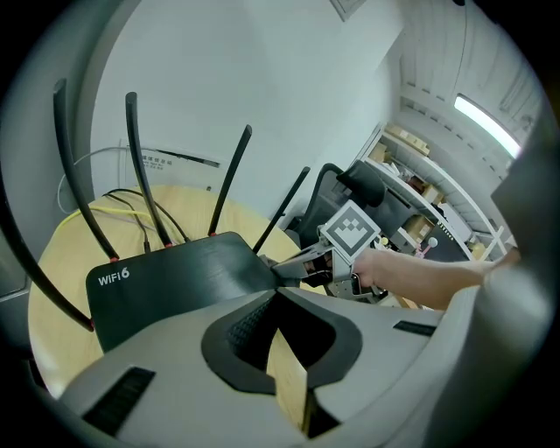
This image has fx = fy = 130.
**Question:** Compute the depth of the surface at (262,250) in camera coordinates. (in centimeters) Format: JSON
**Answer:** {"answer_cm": 32.6}

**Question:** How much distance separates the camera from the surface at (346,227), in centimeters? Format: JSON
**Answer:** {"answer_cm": 17.5}

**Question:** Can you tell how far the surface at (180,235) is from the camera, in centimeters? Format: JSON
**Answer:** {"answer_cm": 22.8}

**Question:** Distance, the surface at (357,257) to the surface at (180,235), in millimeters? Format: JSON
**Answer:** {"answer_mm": 322}

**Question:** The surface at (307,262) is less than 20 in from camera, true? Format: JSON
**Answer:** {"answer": true}

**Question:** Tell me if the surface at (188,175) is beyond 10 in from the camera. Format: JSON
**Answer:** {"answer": true}

